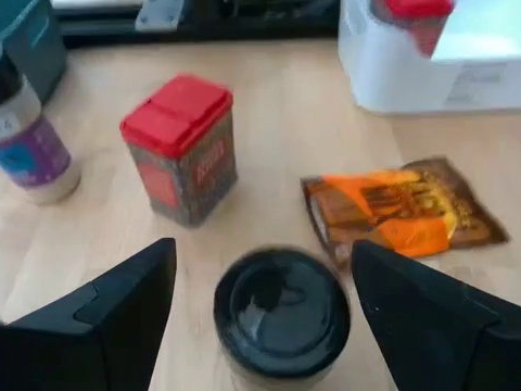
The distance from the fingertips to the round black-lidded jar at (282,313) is 0.7 inches.
